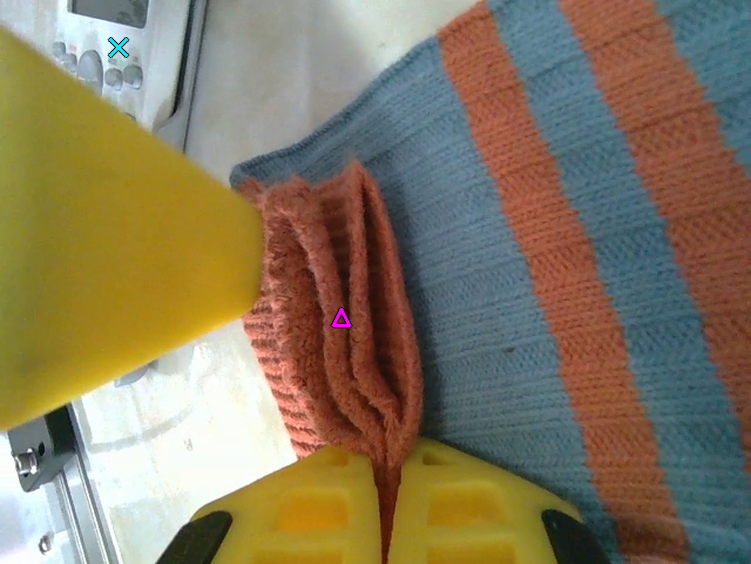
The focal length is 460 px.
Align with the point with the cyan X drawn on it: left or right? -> Left.
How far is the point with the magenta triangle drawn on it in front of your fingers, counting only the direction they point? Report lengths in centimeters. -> 0.5 centimeters.
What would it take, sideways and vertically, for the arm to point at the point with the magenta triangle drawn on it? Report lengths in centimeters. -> Left 0.7 centimeters, up 3.0 centimeters.
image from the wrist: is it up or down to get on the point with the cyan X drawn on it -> Up.
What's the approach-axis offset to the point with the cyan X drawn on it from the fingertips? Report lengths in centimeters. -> 8.9 centimeters.
